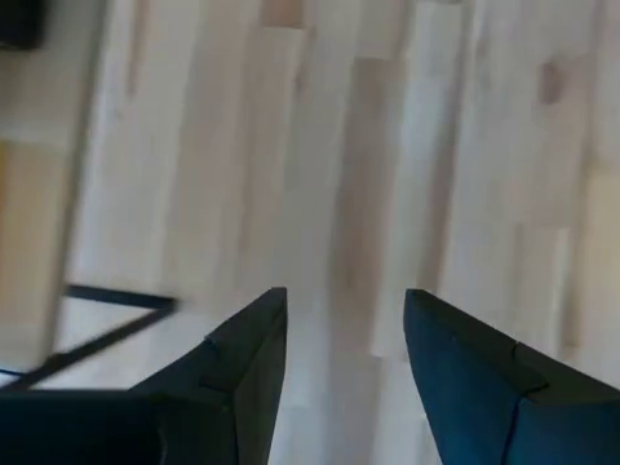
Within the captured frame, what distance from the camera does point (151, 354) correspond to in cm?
33.8

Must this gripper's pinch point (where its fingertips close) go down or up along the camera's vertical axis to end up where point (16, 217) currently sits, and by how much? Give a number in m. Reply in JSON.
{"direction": "up", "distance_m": 0.027}

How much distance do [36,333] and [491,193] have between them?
0.990ft

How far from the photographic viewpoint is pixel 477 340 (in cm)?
7.5

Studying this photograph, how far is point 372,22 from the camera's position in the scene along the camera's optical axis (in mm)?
335

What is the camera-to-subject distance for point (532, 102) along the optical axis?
0.317m

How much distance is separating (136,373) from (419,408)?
226mm

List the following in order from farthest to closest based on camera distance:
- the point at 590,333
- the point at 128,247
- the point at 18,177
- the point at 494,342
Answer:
the point at 128,247
the point at 590,333
the point at 18,177
the point at 494,342

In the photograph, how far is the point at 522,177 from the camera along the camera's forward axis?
1.031 feet

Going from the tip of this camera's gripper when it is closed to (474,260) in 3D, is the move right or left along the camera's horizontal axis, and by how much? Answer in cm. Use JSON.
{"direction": "right", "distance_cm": 11.3}

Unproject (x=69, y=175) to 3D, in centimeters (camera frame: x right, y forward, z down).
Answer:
(-11.4, 19.8, -2.7)

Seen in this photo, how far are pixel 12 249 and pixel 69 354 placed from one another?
0.190ft

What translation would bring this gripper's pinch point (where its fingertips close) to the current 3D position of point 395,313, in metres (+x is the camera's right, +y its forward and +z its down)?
(0.054, 0.210, 0.042)

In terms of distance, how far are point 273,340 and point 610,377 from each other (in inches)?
12.87

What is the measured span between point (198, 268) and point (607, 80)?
13.69 inches

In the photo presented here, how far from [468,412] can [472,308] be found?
260 mm

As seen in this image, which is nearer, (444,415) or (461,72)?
(444,415)

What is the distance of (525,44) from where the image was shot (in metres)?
0.320

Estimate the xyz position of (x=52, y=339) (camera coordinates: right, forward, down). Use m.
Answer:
(-0.122, 0.197, 0.050)

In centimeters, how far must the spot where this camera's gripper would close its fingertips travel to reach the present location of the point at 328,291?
21.8

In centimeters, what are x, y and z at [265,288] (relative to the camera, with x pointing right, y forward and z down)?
(-3.5, 33.2, 4.5)

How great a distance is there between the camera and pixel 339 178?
0.330m

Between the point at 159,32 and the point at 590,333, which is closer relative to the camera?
the point at 590,333

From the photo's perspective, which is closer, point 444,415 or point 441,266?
point 444,415

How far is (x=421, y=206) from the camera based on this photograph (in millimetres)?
322

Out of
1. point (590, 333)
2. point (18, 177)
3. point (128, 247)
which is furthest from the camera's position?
point (128, 247)

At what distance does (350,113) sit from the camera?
13.09 inches
